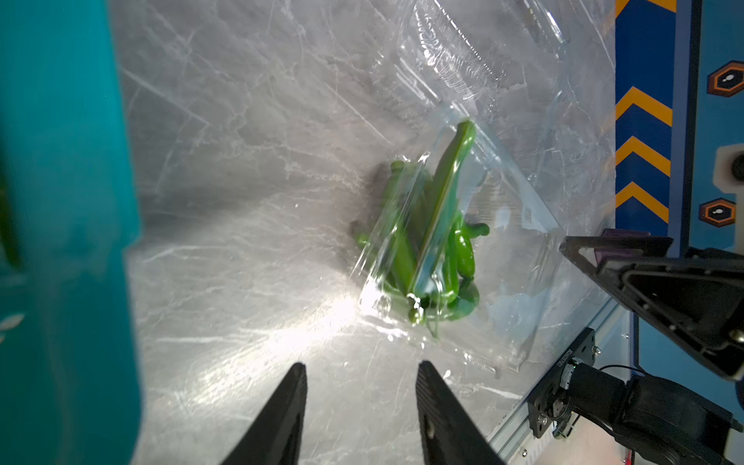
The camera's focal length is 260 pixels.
Input: is the teal basket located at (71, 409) left of the jaws
Yes or no?
Output: Yes
Input: Measured only along the gripper's pointing direction, how far away from the fingertips is the teal basket (inches)? Tell me briefly.
Output: Still 0.5 inches.
